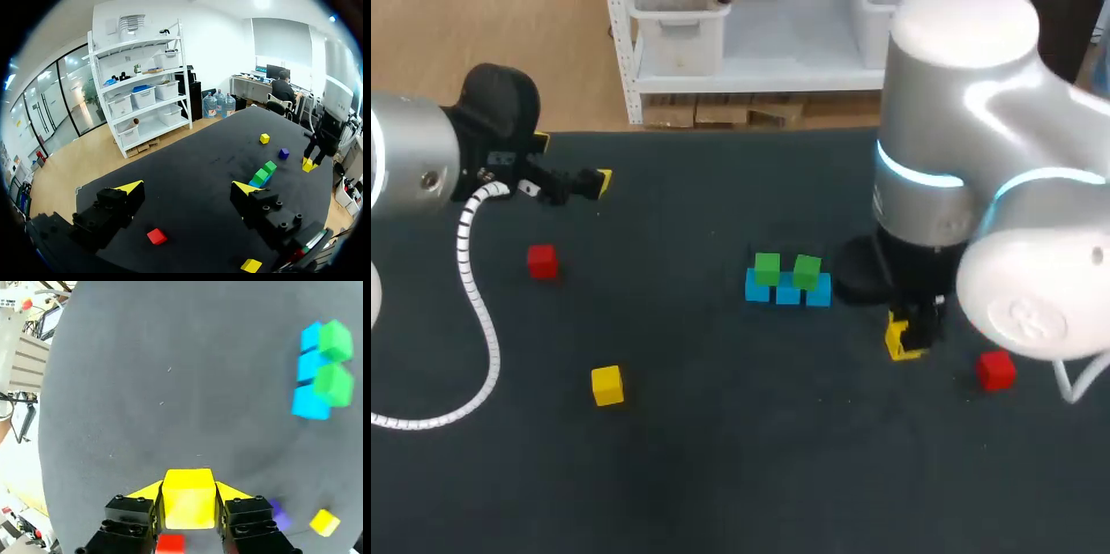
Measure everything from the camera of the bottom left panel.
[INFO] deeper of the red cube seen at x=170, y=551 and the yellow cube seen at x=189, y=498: red cube
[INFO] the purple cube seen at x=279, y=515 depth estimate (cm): 13
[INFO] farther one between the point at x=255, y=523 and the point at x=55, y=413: point at x=55, y=413
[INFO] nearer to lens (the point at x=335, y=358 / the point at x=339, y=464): point at x=335, y=358
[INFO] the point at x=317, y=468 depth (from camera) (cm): 16
